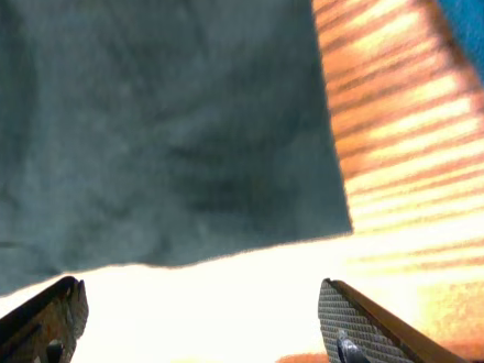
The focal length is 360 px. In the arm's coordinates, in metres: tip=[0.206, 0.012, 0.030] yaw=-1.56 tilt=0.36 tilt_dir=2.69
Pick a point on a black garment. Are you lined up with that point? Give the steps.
Black garment: pixel (91, 128)
Where the gripper would land: (223, 179)
Offset right in the image ≈ -0.046 m
Offset up in the image ≈ 0.015 m
Image right, in the arm's axes = (cos(yaw), sin(yaw)) = (cos(-1.56), sin(-1.56)) = (0.011, -1.000)
Image up, in the arm's axes = (-sin(yaw), cos(yaw)) = (1.000, 0.011)
Move = offset right × image right + offset up × image up = -0.046 × (0.011, -1.000) + 0.015 × (1.000, 0.011) = (0.014, 0.046) m
Target = tip + move = (0.206, 0.012) + (0.014, 0.046) = (0.220, 0.058) m
Distance to move = √(0.014² + 0.046²) = 0.048 m
Lined up (within 0.02 m)? 0.048 ≥ 0.02, so no
